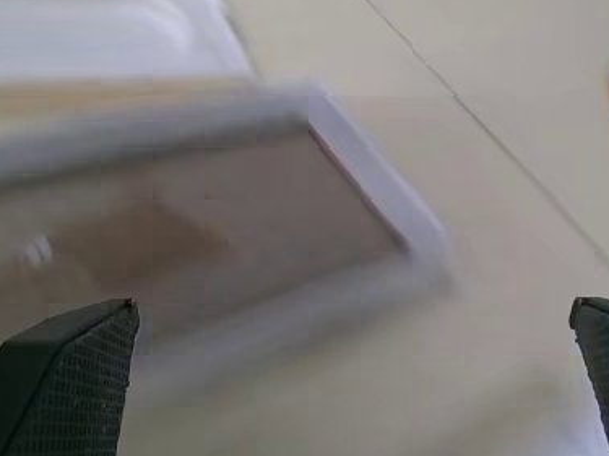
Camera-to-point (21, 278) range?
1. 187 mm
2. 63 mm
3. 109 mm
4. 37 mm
1
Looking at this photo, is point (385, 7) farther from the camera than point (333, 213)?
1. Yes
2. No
1
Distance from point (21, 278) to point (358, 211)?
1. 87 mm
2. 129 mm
2
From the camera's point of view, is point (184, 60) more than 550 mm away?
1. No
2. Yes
1
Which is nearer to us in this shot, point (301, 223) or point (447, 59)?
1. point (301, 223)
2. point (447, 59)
1
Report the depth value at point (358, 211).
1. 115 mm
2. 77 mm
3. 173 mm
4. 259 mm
4
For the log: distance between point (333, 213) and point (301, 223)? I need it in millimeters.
16 mm.
